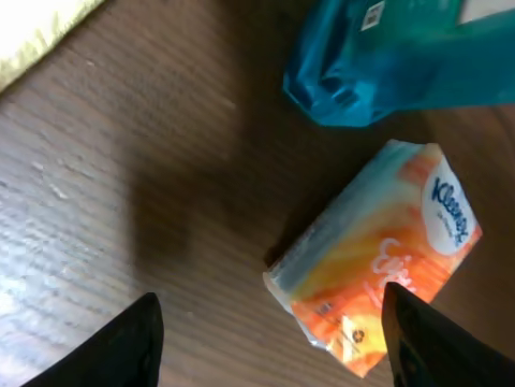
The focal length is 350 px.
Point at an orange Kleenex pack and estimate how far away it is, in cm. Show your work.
Pixel: (383, 269)
Endpoints: (305, 334), (454, 175)
Size in pixels = sqrt((454 - 305)^2 + (334 - 175)^2) = 218 px
Real size: about 7.7 cm
Depth = focal length * real size / size in pixels = 350 * 7.7 / 218 = 12.4 cm
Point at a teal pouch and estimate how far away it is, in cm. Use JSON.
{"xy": [439, 54], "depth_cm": 6.6}
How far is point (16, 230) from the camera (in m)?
0.10
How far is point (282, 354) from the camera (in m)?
0.15
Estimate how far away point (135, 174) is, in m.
0.11
